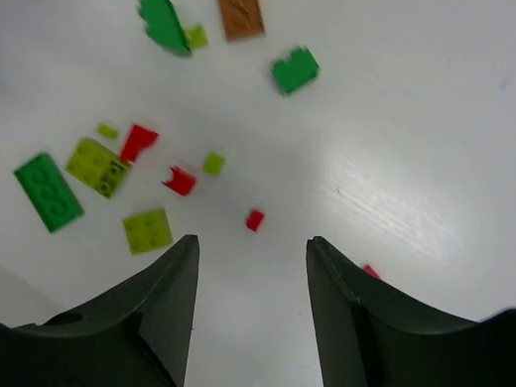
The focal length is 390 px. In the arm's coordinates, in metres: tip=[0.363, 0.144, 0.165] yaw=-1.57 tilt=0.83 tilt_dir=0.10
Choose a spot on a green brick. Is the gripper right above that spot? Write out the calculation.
Green brick: at (39, 176)
Where the gripper would land: (278, 204)
Gap right in the image: about -0.207 m
Gap up in the image: about 0.025 m
Image right, in the arm's axes = (cos(yaw), sin(yaw)) = (cos(-1.57), sin(-1.57)) = (0.001, -1.000)
Image up, in the arm's axes = (-sin(yaw), cos(yaw)) = (1.000, 0.001)
Move = gap right * image right + gap up * image up = -0.207 * (0.001, -1.000) + 0.025 * (1.000, 0.001) = (0.025, 0.207) m
New position = tip + move = (0.363, 0.144) + (0.025, 0.207) = (0.388, 0.351) m
Distance to move = sqrt(0.025^2 + 0.207^2) = 0.209 m
Lined up (within 0.02 m)? 0.209 >= 0.02, so no
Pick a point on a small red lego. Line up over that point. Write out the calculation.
Small red lego: at (140, 138)
Where the gripper would land: (278, 204)
Gap right in the image: about -0.112 m
Gap up in the image: about 0.055 m
Image right, in the arm's axes = (cos(yaw), sin(yaw)) = (cos(-1.57), sin(-1.57)) = (0.001, -1.000)
Image up, in the arm's axes = (-sin(yaw), cos(yaw)) = (1.000, 0.001)
Move = gap right * image right + gap up * image up = -0.112 * (0.001, -1.000) + 0.055 * (1.000, 0.001) = (0.055, 0.112) m
New position = tip + move = (0.363, 0.144) + (0.055, 0.112) = (0.418, 0.256) m
Distance to move = sqrt(0.055^2 + 0.112^2) = 0.125 m
Lined up before the move (within 0.02 m)? 0.125 >= 0.02, so no
